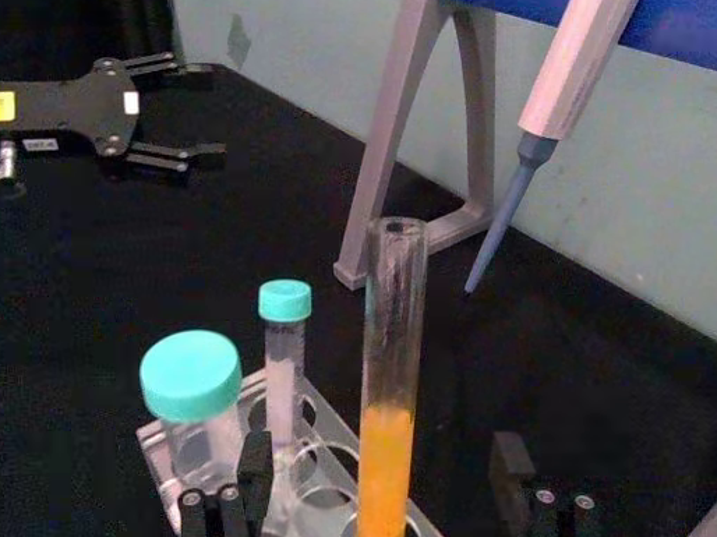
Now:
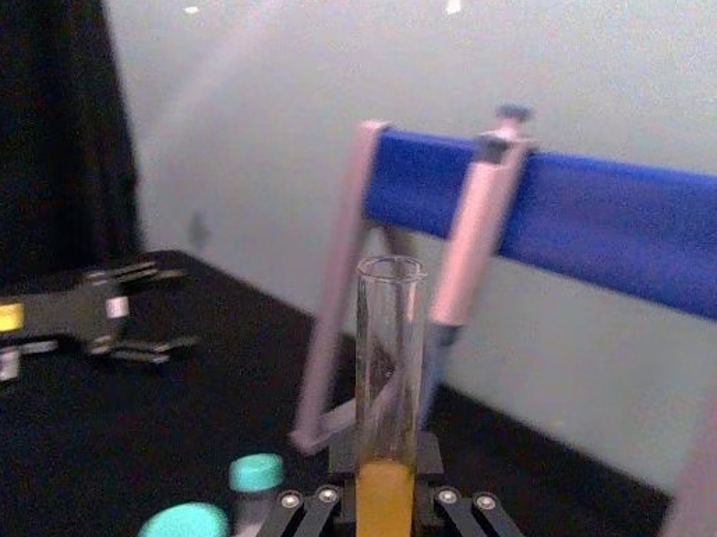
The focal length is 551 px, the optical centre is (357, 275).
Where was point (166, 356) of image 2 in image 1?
[188, 164]
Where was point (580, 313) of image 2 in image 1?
[701, 144]
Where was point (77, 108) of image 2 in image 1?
out of view
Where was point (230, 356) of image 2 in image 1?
[269, 179]
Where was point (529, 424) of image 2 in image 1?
[604, 276]
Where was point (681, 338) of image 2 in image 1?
out of view
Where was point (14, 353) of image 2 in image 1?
[11, 149]
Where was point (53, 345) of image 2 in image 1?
[57, 142]
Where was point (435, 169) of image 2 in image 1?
out of view
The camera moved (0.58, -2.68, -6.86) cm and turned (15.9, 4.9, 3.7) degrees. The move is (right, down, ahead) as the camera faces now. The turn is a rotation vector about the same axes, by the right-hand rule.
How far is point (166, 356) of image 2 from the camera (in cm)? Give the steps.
In image 1: (188, 164)
Lens distortion: small
With the camera's turn undone = (188, 164) rotated by (-15.9, -4.9, -3.7) degrees = (136, 330)
Shift in x = 136 - 166 = -30 px
Pixels from centre = 136 - 357 = -221 px
Depth = (focal length * move right - pixels from centre * move ahead) / shift = (551 * 0.58 - (-221) * (-6.86)) / (-30) = (319.58 - 1516.06) / (-30) = -1196.48 / (-30) = 39.9 cm
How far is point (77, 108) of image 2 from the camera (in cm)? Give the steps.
In image 1: out of view, so can't triangulate
Depth ≈ 92.1 cm
